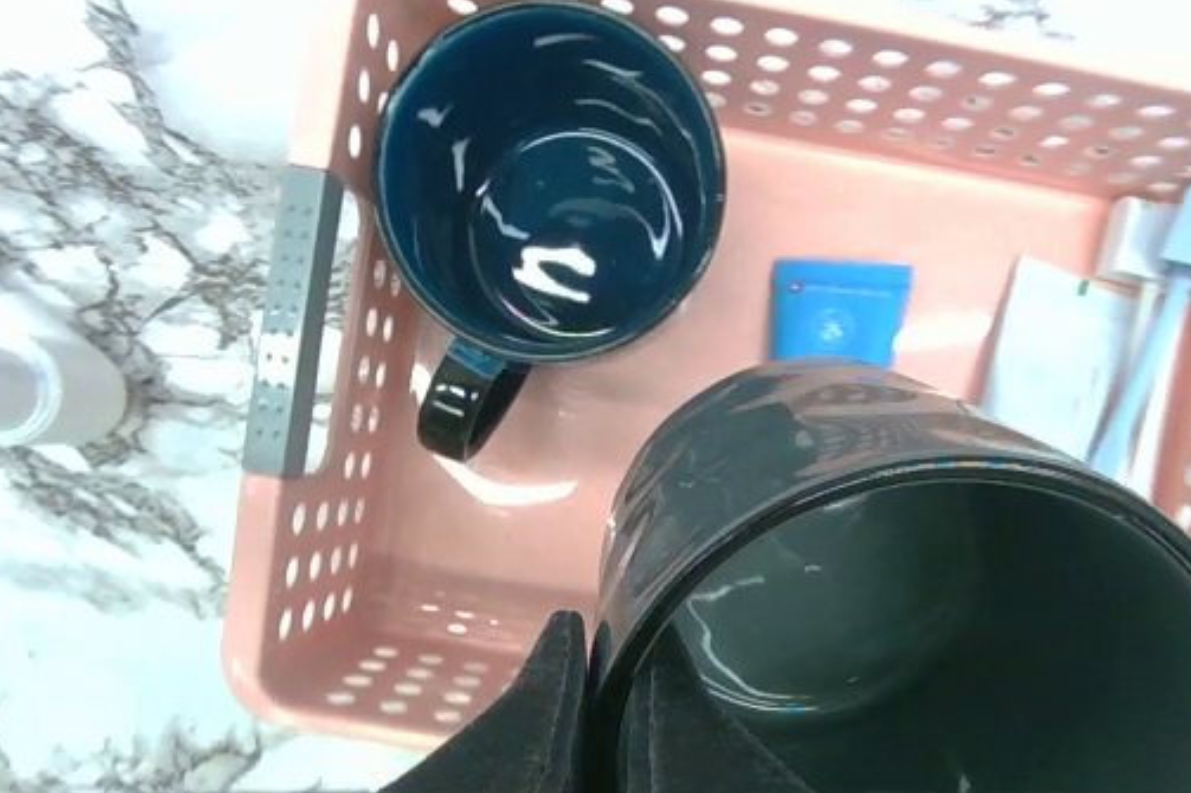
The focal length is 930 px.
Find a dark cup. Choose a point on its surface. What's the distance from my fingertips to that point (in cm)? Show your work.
Where the fingertips would meet: pixel (624, 635), depth ~ 14.9 cm
Dark cup: pixel (550, 173), depth ~ 30.4 cm
Ahead = object depth - fingertip depth = 30.4 - 14.9 = 15.5 cm
Right of the fingertips ~ -3.0 cm
Down from the fingertips ~ -13.1 cm
Distance = sqrt(ahead**2 + right**2 + down**2) = sqrt(15.5**2 + (-3.0)**2 + (-13.1)**2) = 20.5 cm
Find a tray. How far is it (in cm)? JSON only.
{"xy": [945, 150], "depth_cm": 30.0}
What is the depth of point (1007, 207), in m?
0.317
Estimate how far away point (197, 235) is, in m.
0.315
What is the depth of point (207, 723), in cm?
32.8
